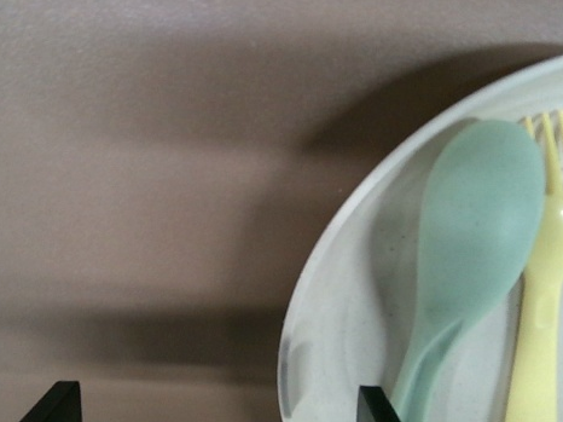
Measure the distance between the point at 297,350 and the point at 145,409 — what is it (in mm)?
67

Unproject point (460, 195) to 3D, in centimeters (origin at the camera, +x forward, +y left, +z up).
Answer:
(14.2, -5.3, 0.4)

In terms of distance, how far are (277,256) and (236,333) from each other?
0.112 ft

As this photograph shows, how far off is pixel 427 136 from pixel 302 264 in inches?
2.33

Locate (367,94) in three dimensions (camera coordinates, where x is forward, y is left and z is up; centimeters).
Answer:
(15.2, -2.7, 3.6)

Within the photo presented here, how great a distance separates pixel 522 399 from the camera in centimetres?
18.6

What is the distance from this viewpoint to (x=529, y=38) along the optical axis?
152mm

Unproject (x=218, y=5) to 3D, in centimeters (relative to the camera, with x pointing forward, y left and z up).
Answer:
(13.9, 1.9, 6.0)

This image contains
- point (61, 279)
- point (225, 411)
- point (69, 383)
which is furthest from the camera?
point (225, 411)

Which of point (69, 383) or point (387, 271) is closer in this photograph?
point (69, 383)

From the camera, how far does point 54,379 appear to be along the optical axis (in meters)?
0.171

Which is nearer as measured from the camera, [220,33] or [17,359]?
[220,33]

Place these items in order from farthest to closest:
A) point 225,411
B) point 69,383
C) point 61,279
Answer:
1. point 225,411
2. point 61,279
3. point 69,383

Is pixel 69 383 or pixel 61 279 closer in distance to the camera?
pixel 69 383

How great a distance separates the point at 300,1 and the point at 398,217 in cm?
7.7

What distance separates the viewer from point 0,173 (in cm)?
14.6

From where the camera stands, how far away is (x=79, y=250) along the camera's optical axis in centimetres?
15.7

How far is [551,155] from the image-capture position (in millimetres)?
153

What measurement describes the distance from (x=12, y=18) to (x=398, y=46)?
115 millimetres

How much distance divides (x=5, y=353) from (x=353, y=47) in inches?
6.43

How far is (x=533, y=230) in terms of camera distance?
0.147m

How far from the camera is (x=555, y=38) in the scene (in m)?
0.153

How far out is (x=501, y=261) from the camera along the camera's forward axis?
0.478 feet
